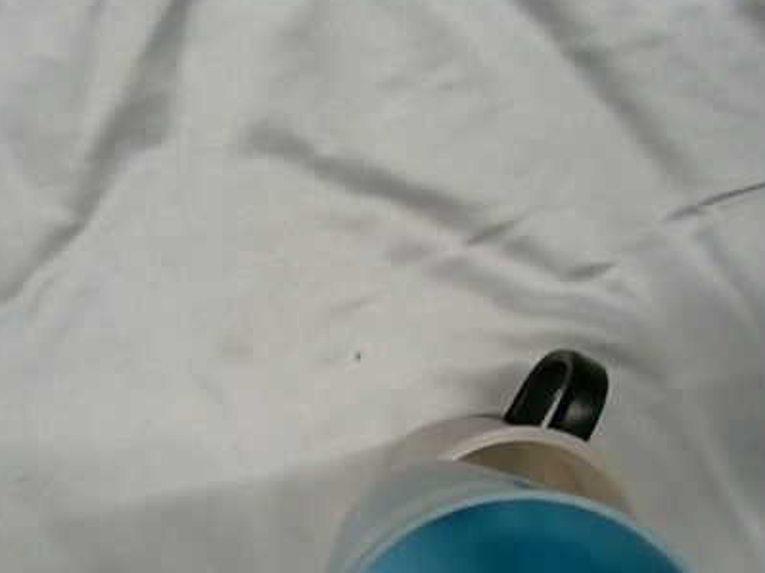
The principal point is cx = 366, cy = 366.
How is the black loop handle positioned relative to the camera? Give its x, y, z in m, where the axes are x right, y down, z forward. (0.077, 0.006, 0.287)
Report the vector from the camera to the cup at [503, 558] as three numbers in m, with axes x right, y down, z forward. (0.038, 0.053, 0.205)
